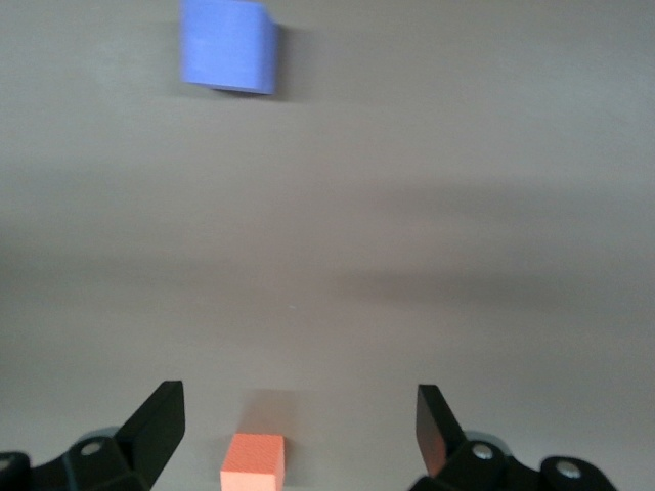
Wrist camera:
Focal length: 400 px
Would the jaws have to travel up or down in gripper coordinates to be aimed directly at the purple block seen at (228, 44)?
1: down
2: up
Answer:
2
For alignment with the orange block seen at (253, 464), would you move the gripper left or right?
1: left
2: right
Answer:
1
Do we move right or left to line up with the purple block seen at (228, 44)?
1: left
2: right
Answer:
1
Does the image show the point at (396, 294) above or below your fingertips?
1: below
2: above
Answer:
2
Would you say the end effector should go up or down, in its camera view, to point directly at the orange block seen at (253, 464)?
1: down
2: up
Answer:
1
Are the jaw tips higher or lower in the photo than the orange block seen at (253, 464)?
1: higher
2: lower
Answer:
1
